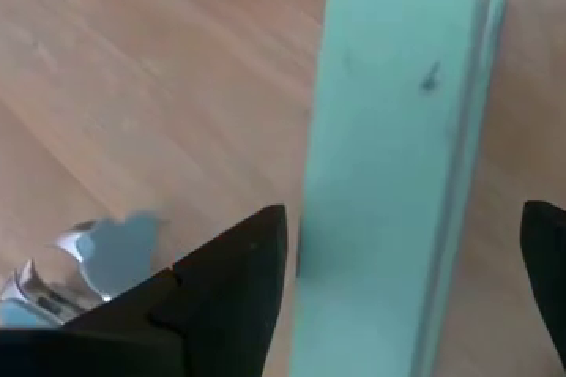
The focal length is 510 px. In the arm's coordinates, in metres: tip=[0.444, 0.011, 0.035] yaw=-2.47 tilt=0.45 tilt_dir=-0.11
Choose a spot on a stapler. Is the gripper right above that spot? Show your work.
Stapler: pixel (391, 188)
Going straight down, the gripper lands at: (402, 221)
Offset right in the picture ≈ 0.001 m
Offset up in the picture ≈ 0.009 m
Picture right, in the arm's axes = (cos(yaw), sin(yaw)) = (cos(-2.47), sin(-2.47)) = (-0.783, -0.622)
Picture up, in the arm's axes = (-sin(yaw), cos(yaw)) = (0.622, -0.783)
Move = offset right × picture right + offset up × picture up = 0.001 × (-0.783, -0.622) + 0.009 × (0.622, -0.783) = (0.005, -0.008) m
Goal = tip + move = (0.444, 0.011) + (0.005, -0.008) = (0.449, 0.003) m
Distance to move = √(0.005² + (-0.008)²) = 0.009 m
Lined up (within 0.02 m)? 0.009 < 0.02, so yes
